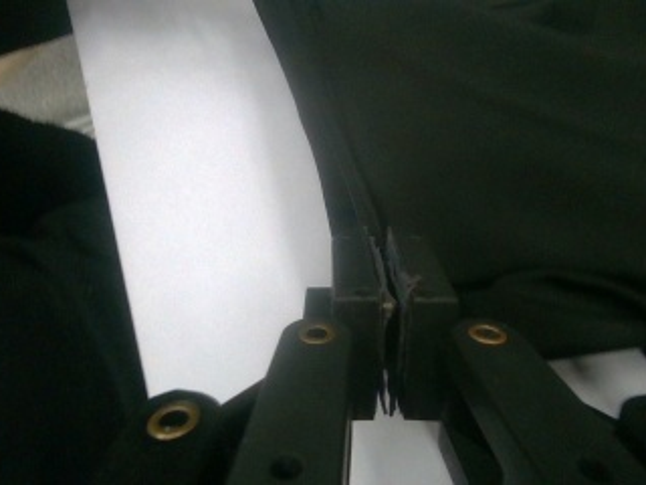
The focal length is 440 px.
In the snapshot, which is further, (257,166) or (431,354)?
(257,166)

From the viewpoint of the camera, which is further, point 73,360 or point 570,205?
point 73,360

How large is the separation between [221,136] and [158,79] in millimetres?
60

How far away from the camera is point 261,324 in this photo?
15.5cm

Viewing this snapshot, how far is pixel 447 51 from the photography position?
0.188m

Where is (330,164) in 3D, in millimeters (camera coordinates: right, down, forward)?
(3, -29, 163)

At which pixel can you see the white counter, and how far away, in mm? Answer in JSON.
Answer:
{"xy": [208, 182], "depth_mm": 191}

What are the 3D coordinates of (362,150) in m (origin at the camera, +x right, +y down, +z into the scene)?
(0.015, -0.034, 0.163)

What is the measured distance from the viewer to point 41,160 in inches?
11.91

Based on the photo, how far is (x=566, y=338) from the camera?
10.7 cm

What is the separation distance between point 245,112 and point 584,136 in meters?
0.143

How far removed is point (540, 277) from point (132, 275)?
14.5cm

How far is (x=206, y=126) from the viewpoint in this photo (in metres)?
0.208

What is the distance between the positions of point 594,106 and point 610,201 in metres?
0.053

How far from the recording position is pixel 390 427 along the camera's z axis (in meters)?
0.132

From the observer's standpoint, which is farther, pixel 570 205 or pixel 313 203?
pixel 313 203

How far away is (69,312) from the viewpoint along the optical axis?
0.206 m

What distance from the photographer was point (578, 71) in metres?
0.173
